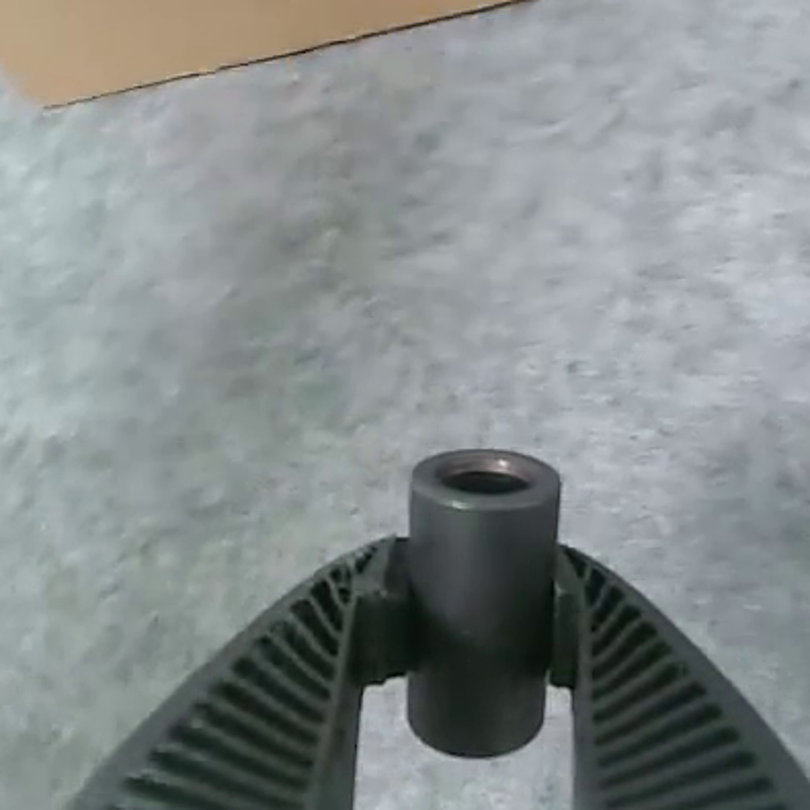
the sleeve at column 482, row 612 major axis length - 4.2cm.
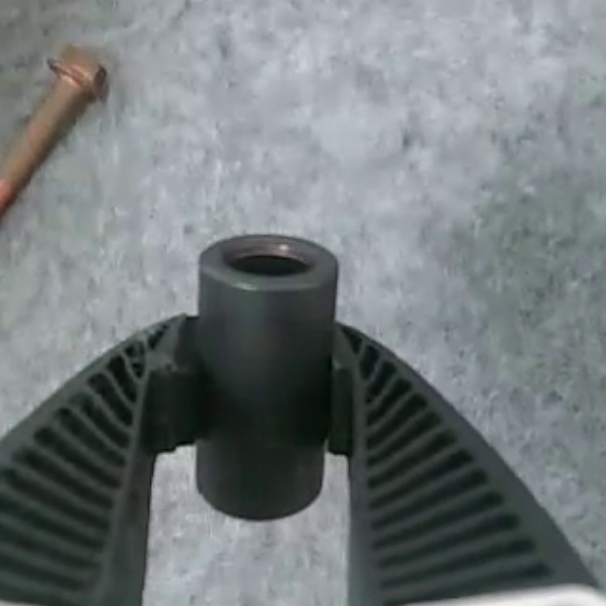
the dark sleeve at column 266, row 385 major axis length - 4.3cm.
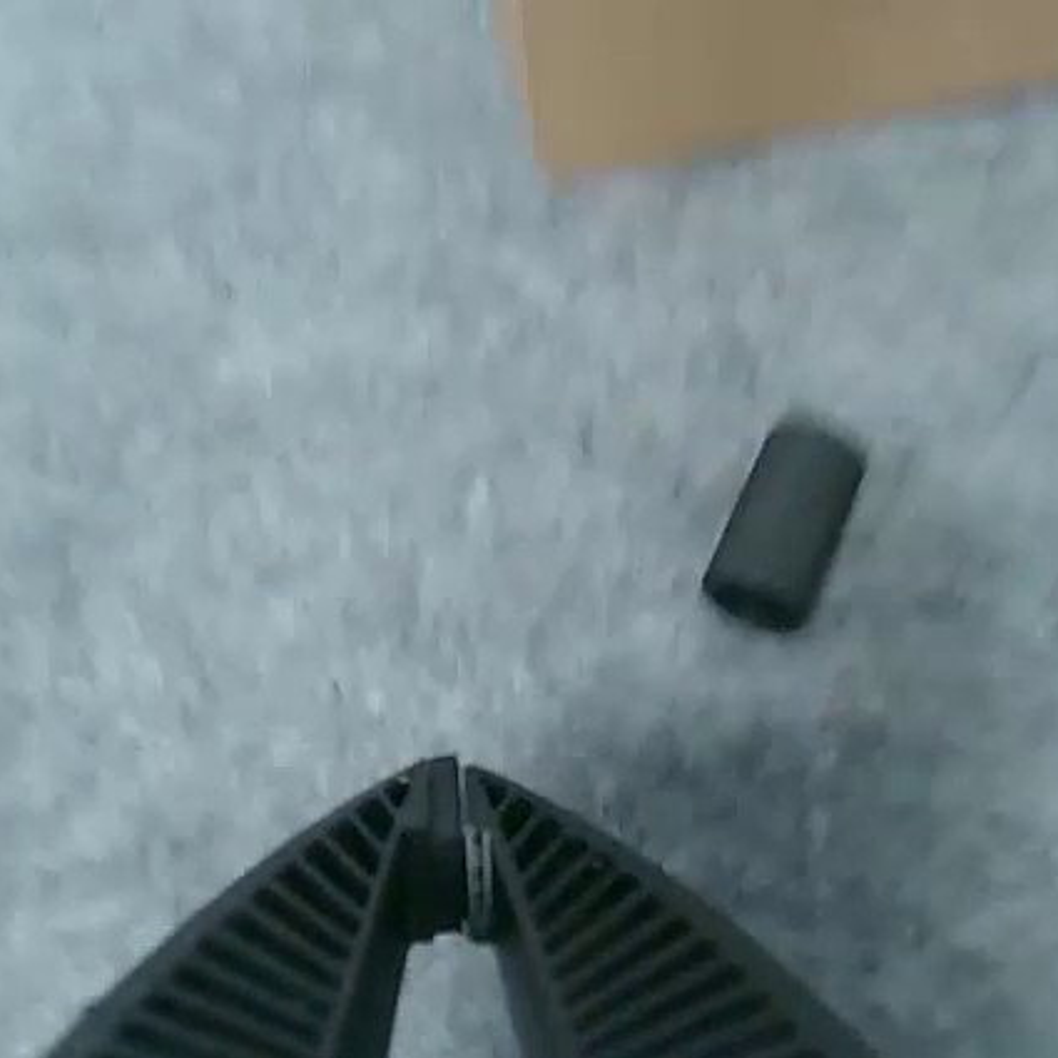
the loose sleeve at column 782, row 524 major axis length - 3.5cm.
